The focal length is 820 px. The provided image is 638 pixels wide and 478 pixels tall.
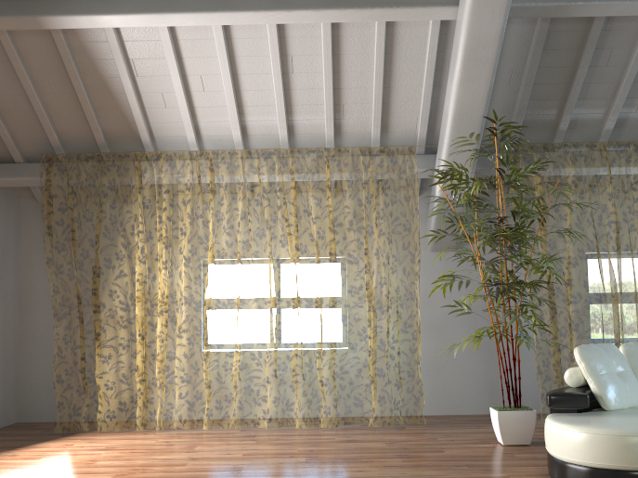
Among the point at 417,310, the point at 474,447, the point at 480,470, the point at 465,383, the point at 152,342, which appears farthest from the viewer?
the point at 152,342

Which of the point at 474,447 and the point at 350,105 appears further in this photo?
the point at 350,105

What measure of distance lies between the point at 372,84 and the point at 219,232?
9118 millimetres

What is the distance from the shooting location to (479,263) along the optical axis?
6.60 m

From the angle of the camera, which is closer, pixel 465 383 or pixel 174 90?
pixel 174 90

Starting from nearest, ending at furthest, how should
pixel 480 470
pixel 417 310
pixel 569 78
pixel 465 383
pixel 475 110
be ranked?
pixel 480 470 < pixel 475 110 < pixel 569 78 < pixel 465 383 < pixel 417 310

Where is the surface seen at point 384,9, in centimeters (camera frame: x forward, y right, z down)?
(607, 49, -169)

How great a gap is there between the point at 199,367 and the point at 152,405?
1268 mm

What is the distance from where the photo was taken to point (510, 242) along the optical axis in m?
6.31

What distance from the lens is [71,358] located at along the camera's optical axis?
1672cm

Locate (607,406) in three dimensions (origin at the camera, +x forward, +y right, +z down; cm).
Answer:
(499, 176, 102)

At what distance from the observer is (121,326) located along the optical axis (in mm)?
16370

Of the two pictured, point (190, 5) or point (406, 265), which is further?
point (406, 265)

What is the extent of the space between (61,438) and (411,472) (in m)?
3.40

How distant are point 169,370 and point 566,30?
1130cm

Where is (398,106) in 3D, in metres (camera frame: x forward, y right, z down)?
(7.37, 0.72, -1.19)

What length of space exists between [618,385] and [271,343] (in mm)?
10236

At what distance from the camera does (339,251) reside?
14666 millimetres

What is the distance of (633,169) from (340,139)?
21.3 feet

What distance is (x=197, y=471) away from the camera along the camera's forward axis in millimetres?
5397

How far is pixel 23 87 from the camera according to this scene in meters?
7.06

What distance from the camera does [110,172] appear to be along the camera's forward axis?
16708 millimetres

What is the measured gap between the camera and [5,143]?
7700 mm
